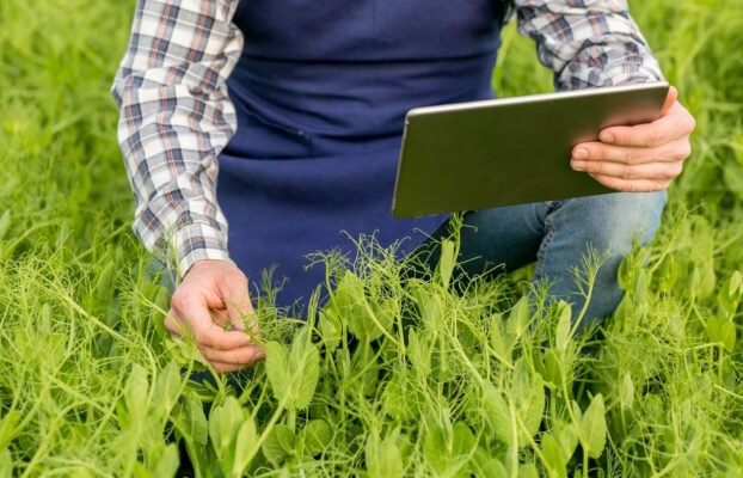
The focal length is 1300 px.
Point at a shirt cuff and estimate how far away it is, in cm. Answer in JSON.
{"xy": [200, 245], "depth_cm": 139.2}
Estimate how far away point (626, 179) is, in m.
1.411
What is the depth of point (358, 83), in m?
1.595
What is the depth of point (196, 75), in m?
1.525
